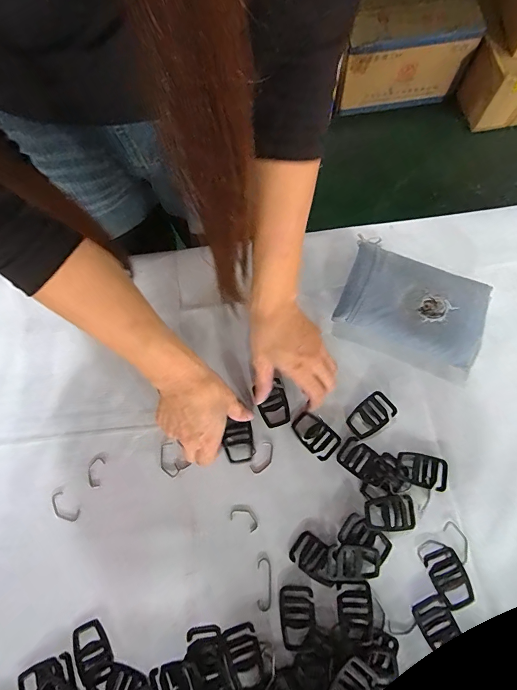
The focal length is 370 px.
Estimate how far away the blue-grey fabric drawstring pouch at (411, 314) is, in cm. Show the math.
Edges: (344, 285), (482, 336)
Physical span ≈ 17.7 cm
Apparent span = sqrt((482 - 344)^2 + (336 - 285)^2) = 147 px
Depth = focal length * physical span / apparent span = 370 * 17.7 / 147 = 44.6 cm
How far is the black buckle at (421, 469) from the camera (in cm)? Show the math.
Edges: (396, 464), (447, 477)
Physical span ≈ 5.8 cm
Apparent span = sqrt((447 - 396)^2 + (477 - 464)^2) = 53 px
Depth = focal length * physical span / apparent span = 370 * 5.8 / 53 = 40.5 cm
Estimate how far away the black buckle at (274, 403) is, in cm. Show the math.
Edges: (274, 378), (286, 424)
Physical span ≈ 5.6 cm
Apparent span = sqrt((286 - 274)^2 + (424 - 378)^2) = 48 px
Depth = focal length * physical span / apparent span = 370 * 5.6 / 48 = 43.2 cm
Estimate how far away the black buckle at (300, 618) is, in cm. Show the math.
Edges: (291, 585), (298, 651)
Physical span ≈ 6.8 cm
Apparent span = sqrt((298 - 291)^2 + (651 - 585)^2) = 66 px
Depth = focal length * physical span / apparent span = 370 * 6.8 / 66 = 38.1 cm
